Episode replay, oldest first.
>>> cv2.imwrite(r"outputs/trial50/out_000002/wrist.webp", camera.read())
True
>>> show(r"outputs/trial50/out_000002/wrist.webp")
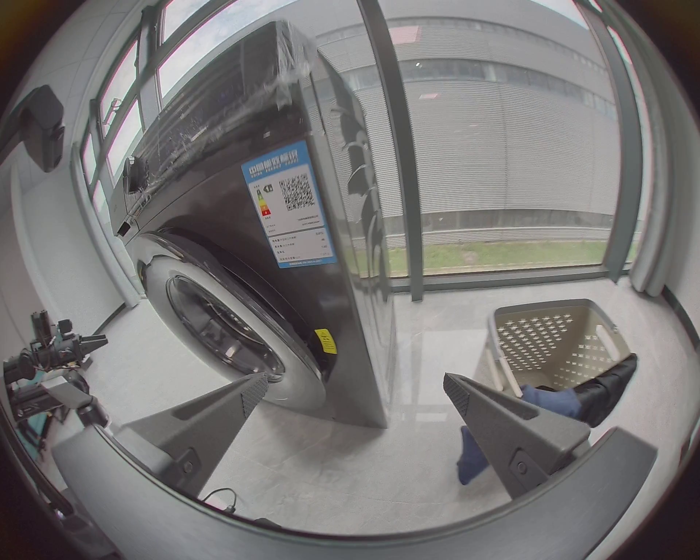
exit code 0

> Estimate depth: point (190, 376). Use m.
0.798
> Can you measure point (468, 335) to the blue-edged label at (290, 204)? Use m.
0.851
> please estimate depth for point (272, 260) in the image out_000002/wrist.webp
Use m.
0.194
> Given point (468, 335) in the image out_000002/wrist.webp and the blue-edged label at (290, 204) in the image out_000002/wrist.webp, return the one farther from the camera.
point (468, 335) in the image out_000002/wrist.webp
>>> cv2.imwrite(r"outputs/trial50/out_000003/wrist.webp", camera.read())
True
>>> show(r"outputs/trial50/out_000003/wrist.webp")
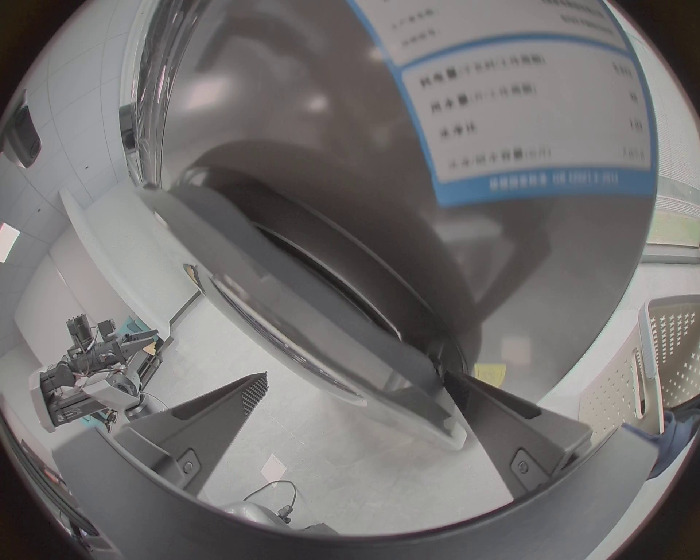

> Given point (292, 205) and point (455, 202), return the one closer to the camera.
point (455, 202)
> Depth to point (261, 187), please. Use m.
0.077
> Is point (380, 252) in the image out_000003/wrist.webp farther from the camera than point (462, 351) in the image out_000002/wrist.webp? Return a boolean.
false
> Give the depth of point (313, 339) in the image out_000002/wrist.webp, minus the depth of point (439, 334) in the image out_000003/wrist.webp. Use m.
0.164
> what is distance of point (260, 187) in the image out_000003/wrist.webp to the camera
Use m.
0.077
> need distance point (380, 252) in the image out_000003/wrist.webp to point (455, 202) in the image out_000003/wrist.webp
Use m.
0.034
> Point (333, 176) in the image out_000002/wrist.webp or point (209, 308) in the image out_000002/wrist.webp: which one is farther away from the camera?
point (209, 308) in the image out_000002/wrist.webp
